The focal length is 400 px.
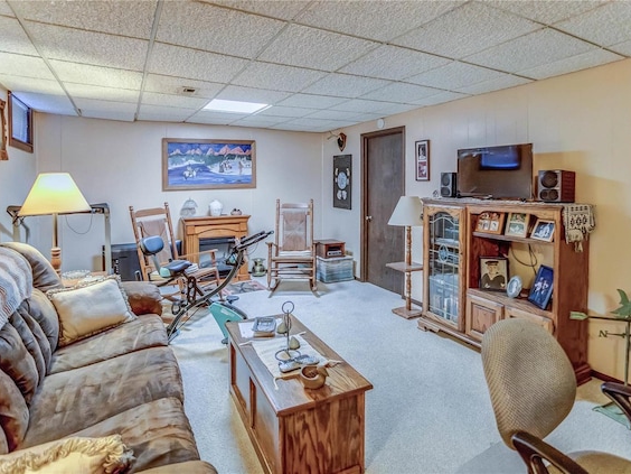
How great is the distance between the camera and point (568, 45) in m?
2.38

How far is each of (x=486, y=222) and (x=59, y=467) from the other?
3214 mm

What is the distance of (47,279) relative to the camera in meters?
2.79

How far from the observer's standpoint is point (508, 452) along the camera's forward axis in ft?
6.88

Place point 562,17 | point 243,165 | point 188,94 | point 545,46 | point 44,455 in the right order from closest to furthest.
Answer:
point 44,455 → point 562,17 → point 545,46 → point 188,94 → point 243,165

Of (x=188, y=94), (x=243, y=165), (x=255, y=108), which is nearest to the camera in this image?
(x=188, y=94)

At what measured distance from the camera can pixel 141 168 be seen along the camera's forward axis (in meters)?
5.43

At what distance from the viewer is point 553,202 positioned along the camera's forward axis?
2.88 m

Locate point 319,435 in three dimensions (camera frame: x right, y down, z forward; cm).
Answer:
(2, 93, 186)

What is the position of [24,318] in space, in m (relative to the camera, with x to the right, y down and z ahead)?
(-1.54, 0.43, 2.13)

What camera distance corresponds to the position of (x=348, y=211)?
6057 millimetres

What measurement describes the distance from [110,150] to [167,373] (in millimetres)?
4081

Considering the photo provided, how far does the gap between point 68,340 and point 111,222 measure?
3.07m

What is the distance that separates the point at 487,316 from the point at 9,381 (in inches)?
123

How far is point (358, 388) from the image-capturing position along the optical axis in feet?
6.21

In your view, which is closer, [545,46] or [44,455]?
[44,455]

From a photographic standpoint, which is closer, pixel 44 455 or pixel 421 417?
pixel 44 455

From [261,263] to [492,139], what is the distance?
12.6 ft

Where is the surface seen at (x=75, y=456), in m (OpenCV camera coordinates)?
(-0.67, 0.61, 1.11)

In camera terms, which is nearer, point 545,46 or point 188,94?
point 545,46

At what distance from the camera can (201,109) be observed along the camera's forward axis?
4519mm

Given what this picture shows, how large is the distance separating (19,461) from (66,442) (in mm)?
111

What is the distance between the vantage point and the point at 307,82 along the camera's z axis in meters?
3.30
